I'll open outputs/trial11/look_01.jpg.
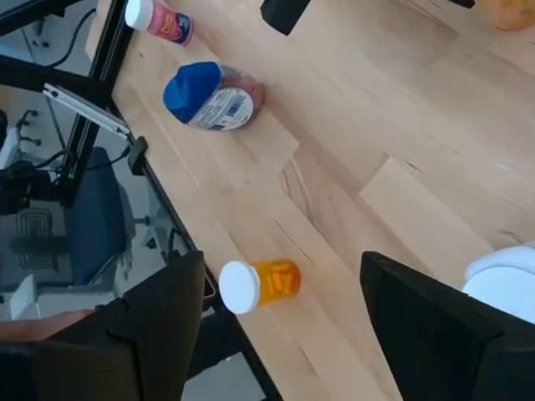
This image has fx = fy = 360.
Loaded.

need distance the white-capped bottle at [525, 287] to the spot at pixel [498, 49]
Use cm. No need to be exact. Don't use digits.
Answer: Sixteen centimetres
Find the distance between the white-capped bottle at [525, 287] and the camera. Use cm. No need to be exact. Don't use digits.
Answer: Seventeen centimetres
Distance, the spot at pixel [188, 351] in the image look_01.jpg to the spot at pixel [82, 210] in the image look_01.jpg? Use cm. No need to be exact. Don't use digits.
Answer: One hundred sixty-five centimetres
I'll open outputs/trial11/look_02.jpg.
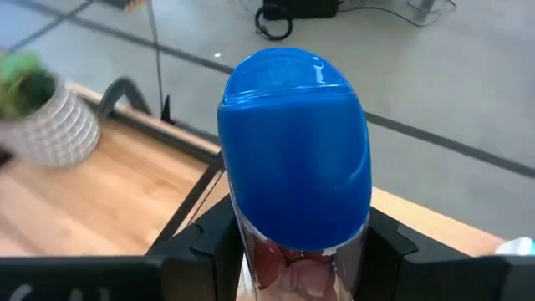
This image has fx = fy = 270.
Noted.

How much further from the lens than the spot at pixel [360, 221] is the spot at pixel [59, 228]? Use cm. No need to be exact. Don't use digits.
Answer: Thirty-six centimetres
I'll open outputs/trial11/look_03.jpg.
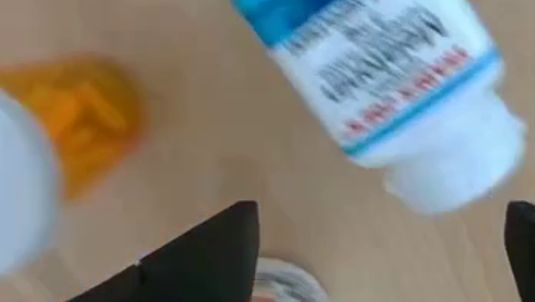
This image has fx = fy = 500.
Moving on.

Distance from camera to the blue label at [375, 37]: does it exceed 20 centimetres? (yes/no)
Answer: No
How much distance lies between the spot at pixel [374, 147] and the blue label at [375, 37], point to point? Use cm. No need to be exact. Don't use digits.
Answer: Three centimetres
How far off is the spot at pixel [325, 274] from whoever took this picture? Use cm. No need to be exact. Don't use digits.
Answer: Eighteen centimetres
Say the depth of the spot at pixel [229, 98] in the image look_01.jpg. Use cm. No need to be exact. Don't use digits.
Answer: Thirty-five centimetres
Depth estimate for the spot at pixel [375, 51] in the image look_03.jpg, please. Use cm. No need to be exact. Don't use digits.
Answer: Twelve centimetres
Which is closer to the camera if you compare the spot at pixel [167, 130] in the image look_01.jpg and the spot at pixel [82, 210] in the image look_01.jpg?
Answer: The spot at pixel [167, 130] in the image look_01.jpg
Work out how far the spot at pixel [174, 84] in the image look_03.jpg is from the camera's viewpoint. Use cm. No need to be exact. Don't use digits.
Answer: Seventeen centimetres
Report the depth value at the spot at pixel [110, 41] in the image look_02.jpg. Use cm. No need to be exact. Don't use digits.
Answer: Two hundred twenty-one centimetres
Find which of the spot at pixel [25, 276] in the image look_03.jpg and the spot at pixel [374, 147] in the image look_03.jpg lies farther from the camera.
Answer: The spot at pixel [25, 276] in the image look_03.jpg
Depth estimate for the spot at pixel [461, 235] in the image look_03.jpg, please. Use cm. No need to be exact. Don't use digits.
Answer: Seventeen centimetres
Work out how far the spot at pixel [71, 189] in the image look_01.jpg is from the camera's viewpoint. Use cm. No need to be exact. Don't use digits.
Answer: Seventy-five centimetres
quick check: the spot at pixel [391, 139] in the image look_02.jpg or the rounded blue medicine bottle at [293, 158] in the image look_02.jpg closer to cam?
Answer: The rounded blue medicine bottle at [293, 158] in the image look_02.jpg
